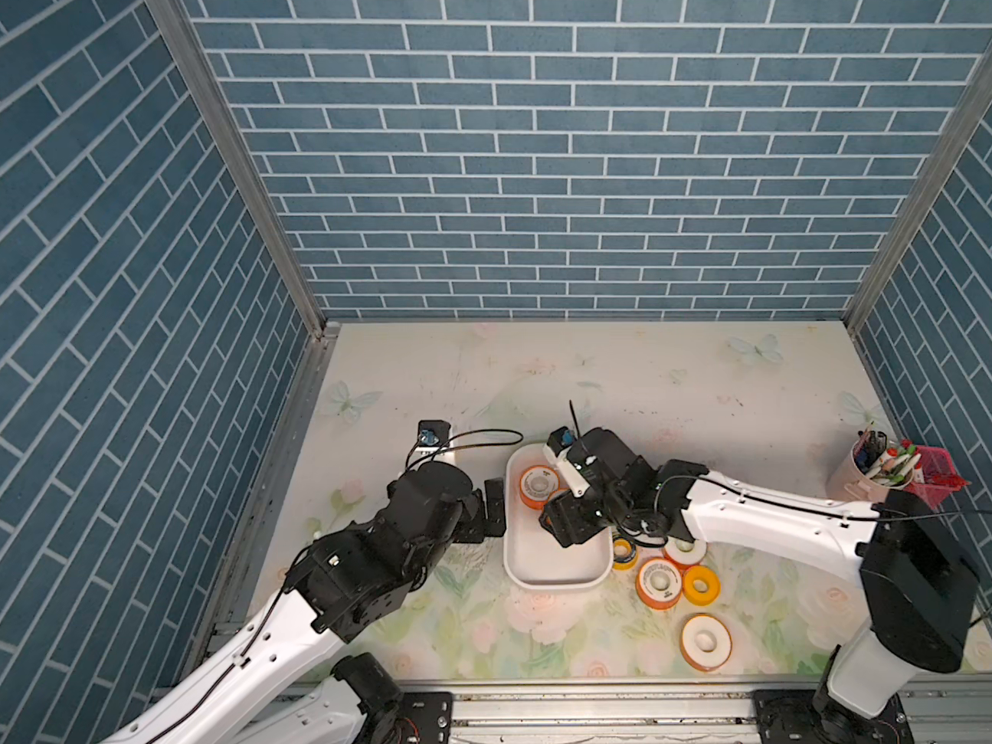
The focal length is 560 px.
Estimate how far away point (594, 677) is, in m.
0.80
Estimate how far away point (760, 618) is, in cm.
84.6
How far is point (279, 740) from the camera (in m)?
0.55
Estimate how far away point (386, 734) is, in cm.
67.0
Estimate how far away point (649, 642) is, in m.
0.82
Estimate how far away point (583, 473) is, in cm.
67.2
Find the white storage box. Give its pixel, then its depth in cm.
(535, 558), 89.8 cm
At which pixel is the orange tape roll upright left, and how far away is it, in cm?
(535, 494), 94.1 cm
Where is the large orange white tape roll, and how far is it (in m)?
(682, 552), 0.889 m
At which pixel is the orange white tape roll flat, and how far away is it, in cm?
(659, 581), 87.1 cm
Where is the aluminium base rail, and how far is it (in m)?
(502, 724), 0.768 m
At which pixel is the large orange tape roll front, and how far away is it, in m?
(706, 644), 0.820 m
